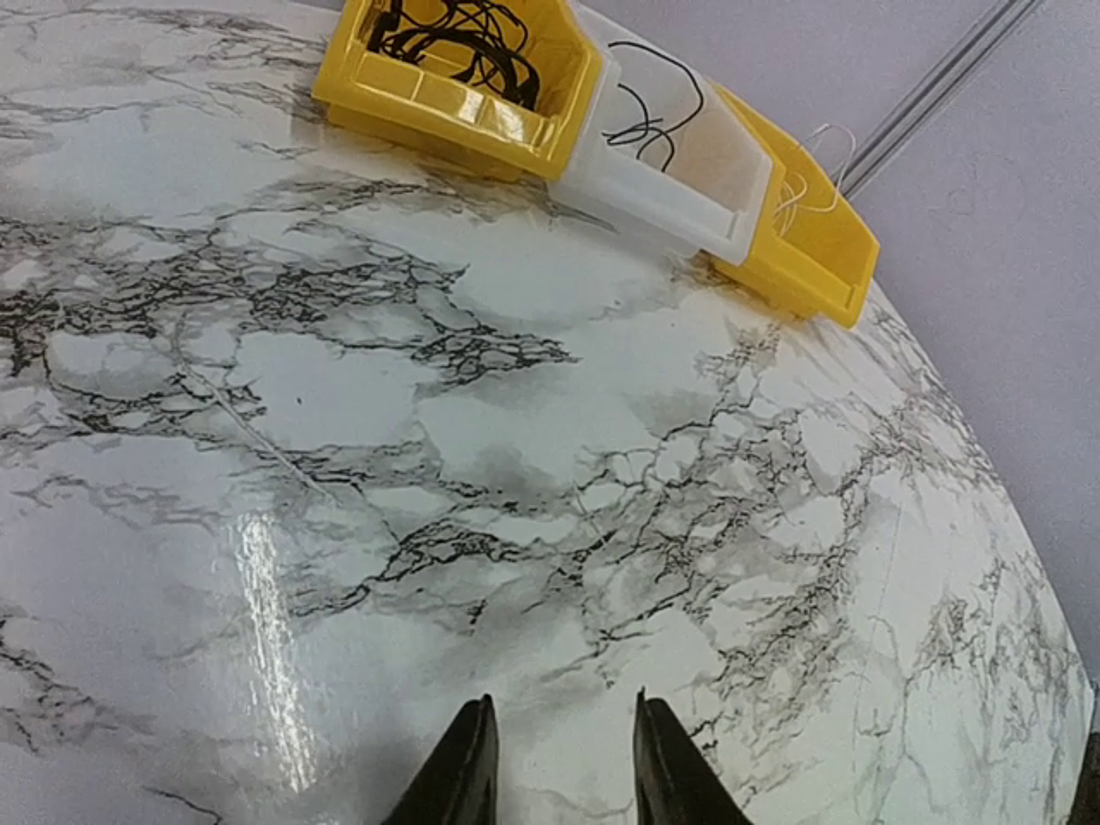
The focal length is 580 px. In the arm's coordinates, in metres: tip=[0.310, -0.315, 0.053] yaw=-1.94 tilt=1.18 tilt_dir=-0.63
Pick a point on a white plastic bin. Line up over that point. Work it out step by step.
White plastic bin: pixel (700, 205)
Spot straight below the gripper: (468, 748)
Gap right in the image ≈ 0.089 m
Gap up in the image ≈ 0.257 m
Image right, in the arm's axes = (cos(yaw), sin(yaw)) = (cos(-1.94), sin(-1.94)) = (-0.361, -0.933)
Image up, in the arm's axes = (-sin(yaw), cos(yaw)) = (0.933, -0.361)
Move = gap right × image right + gap up × image up = 0.089 × (-0.361, -0.933) + 0.257 × (0.933, -0.361) = (0.208, -0.176) m
New position = tip + move = (0.310, -0.315) + (0.208, -0.176) = (0.518, -0.491) m
Length of the move = √(0.208² + (-0.176)²) = 0.272 m
Lined up before moving (within 0.02 m)? 0.272 ≥ 0.02, so no
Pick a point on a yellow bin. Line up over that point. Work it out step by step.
Yellow bin: pixel (399, 102)
Spot straight below the gripper: (468, 748)
Gap right in the image ≈ -0.070 m
Gap up in the image ≈ 0.224 m
Image right, in the arm's axes = (cos(yaw), sin(yaw)) = (cos(-1.94), sin(-1.94)) = (-0.361, -0.933)
Image up, in the arm's axes = (-sin(yaw), cos(yaw)) = (0.933, -0.361)
Move = gap right × image right + gap up × image up = -0.070 × (-0.361, -0.933) + 0.224 × (0.933, -0.361) = (0.234, -0.016) m
New position = tip + move = (0.310, -0.315) + (0.234, -0.016) = (0.544, -0.331) m
Length of the move = √(0.234² + (-0.016)²) = 0.235 m
Lined up before moving (within 0.02 m)? 0.235 ≥ 0.02, so no
